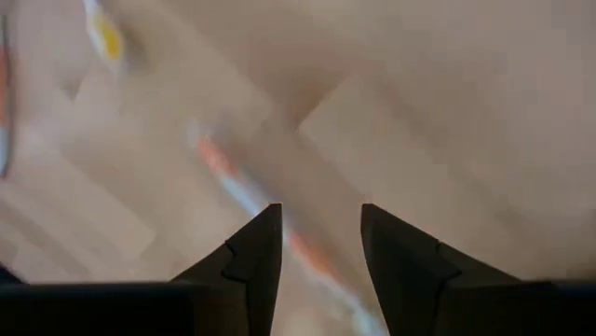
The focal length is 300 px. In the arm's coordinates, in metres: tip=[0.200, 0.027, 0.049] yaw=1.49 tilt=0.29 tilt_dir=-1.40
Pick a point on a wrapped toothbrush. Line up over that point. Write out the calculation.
Wrapped toothbrush: at (224, 163)
Spot straight below the gripper: (347, 155)
Offset right in the image ~ -0.074 m
Offset up in the image ~ -0.014 m
Image right, in the arm's axes = (cos(yaw), sin(yaw)) = (cos(1.49), sin(1.49)) = (0.081, 0.997)
Image up, in the arm's axes = (-sin(yaw), cos(yaw)) = (-0.997, 0.081)
Move = offset right * image right + offset up * image up = -0.074 * (0.081, 0.997) + (-0.014) * (-0.997, 0.081) = (0.008, -0.075) m
Target = tip + move = (0.200, 0.027) + (0.008, -0.075) = (0.208, -0.048) m
Distance to move = sqrt(0.008**2 + (-0.075)**2) = 0.075 m
Lined up already (within 0.02 m)? 0.075 >= 0.02, so no
